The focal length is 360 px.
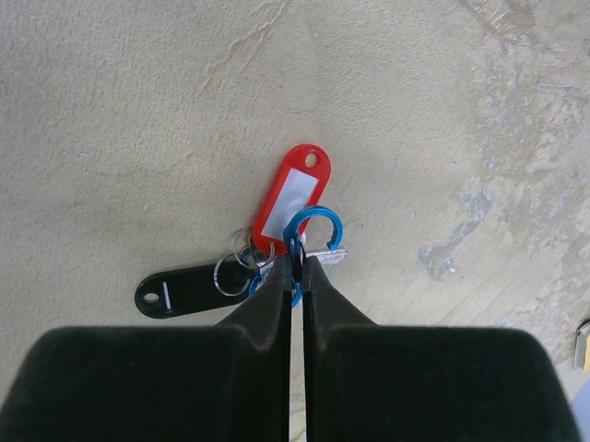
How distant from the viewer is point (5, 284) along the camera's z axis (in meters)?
0.121

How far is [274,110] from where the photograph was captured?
132 millimetres

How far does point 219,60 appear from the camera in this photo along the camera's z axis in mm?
118

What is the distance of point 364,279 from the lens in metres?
0.191

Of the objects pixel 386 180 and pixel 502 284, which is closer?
pixel 386 180

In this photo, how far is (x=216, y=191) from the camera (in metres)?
0.137

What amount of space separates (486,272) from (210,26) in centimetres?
21.4

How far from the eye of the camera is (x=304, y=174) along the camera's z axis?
146mm

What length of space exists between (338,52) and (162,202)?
0.277 feet

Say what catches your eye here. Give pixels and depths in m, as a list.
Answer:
- blue S-shaped metal clip (315, 223): 0.162 m
- red-tagged silver key (289, 198): 0.148 m

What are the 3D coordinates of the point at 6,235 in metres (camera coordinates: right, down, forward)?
(-0.095, 0.003, 0.115)

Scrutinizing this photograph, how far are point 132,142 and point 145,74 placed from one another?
0.072ft

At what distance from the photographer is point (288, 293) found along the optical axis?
0.103 m

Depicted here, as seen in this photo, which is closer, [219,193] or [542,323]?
[219,193]

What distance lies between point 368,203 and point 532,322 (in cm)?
22.2

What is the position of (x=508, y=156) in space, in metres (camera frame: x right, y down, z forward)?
(0.112, -0.038, 0.194)

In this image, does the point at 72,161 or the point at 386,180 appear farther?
the point at 386,180

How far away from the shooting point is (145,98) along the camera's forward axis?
0.374ft
